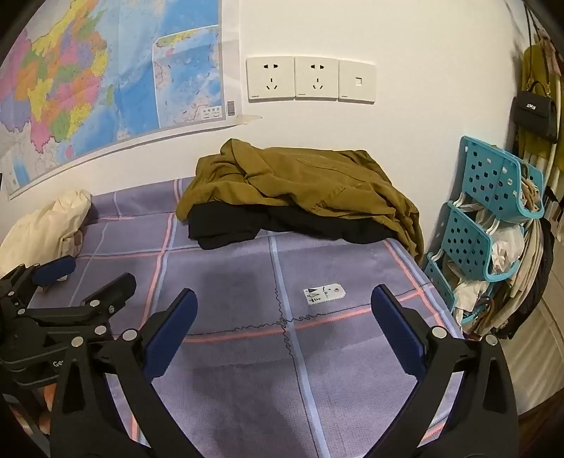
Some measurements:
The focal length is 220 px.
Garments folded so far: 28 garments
Tell me the distance from the camera to the black garment at (247, 226). Reply in plain English.
The black garment at (247, 226) is at a depth of 29.1 centimeters.
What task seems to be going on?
Handling or folding clothes
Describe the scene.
An olive-brown garment and some black fabric lie in a heap on a flat surface covered with a plaid cloth. Behind it is a white wall with a colourful map and electrical outlets, and teal baskets hang on the right. Black gripper parts show at the left and bottom of the view.
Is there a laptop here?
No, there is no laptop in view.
Is pixel (114, 234) at a shallower depth than pixel (170, 67)?
No.
What is the true 3D distance from the plaid bedsheet at (247, 370) to the sockets at (310, 78)? Reply in plain English.
The Euclidean distance from the plaid bedsheet at (247, 370) to the sockets at (310, 78) measures 43.0 centimeters.
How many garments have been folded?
28 garments
Which one's further back, the plaid bedsheet at (247, 370) or the sockets at (310, 78)? Reply in plain English.
Between the sockets at (310, 78) and the plaid bedsheet at (247, 370), the one that lies farther from the camera is the sockets.
